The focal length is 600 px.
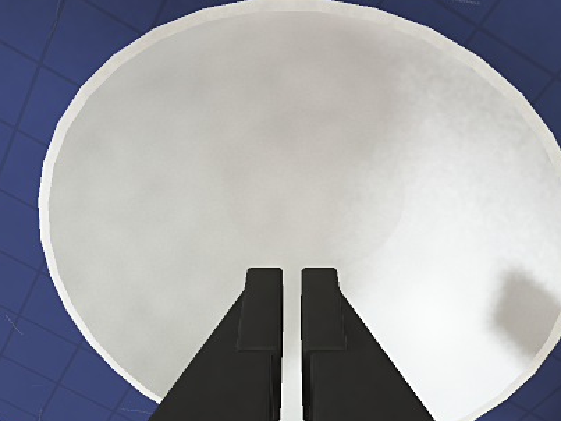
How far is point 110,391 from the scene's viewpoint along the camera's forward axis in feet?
0.95

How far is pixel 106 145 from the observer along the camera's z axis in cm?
18.5

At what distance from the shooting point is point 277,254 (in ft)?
0.76

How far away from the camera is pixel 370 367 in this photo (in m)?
0.13

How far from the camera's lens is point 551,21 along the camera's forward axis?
0.18 meters

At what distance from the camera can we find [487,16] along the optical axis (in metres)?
0.18

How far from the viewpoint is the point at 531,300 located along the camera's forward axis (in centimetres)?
18.4

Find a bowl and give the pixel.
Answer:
(313, 184)
